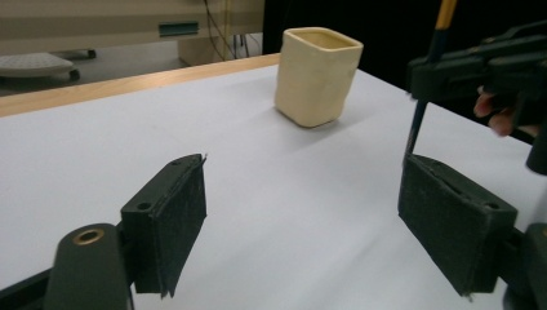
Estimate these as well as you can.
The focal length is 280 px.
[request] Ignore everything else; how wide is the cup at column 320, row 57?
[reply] Probably around 0.094 m.
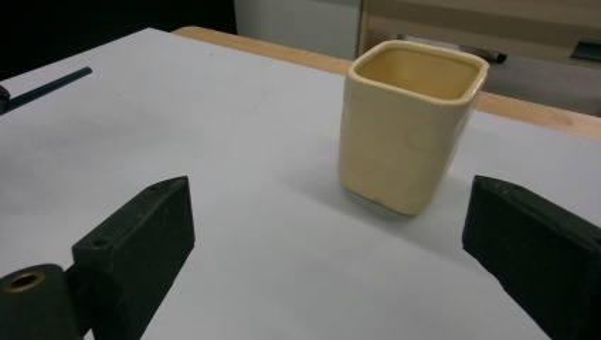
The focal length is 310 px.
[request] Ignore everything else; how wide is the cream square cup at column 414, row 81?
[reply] Probably around 0.081 m.
